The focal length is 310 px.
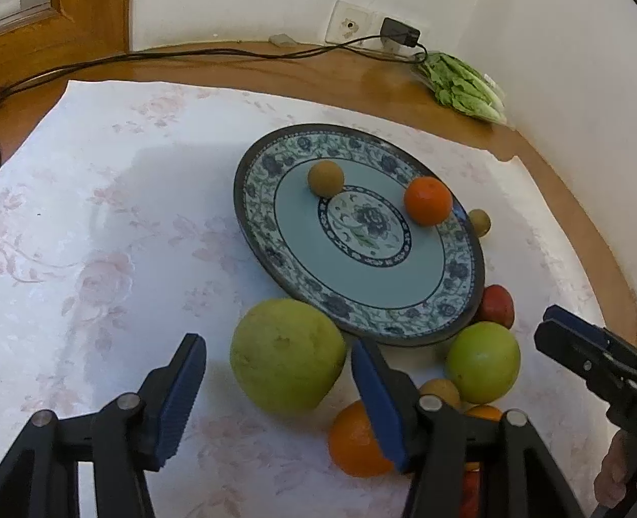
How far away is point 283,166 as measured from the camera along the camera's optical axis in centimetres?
20.0

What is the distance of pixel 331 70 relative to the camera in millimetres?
385

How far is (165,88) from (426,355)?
0.310 metres

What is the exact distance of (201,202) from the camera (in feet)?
0.564

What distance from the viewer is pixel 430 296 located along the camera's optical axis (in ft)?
0.597

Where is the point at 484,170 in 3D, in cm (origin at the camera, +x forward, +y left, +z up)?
(33.4, -20.7, 10.6)

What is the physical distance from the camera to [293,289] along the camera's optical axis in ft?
0.456

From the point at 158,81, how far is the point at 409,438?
35.5cm

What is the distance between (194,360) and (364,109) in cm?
33.1

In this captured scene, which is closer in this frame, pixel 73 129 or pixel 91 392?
pixel 91 392

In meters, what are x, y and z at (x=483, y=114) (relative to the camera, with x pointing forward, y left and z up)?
(0.455, -0.302, 0.253)

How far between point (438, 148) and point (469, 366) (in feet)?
0.872

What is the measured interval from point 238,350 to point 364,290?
85mm

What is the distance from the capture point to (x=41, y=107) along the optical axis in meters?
0.187

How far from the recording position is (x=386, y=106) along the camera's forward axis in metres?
0.359

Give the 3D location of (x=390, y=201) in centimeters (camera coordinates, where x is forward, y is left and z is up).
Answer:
(22.2, -5.4, 4.2)

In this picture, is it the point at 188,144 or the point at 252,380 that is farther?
the point at 188,144

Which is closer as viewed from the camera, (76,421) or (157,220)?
(76,421)

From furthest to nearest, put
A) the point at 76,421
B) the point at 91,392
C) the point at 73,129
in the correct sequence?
the point at 73,129 → the point at 91,392 → the point at 76,421

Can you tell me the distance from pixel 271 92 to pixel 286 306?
268 millimetres

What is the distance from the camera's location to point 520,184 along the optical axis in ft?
1.176

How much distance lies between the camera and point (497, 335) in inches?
5.46

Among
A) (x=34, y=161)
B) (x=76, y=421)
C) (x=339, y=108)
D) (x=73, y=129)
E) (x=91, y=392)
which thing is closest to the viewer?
(x=76, y=421)
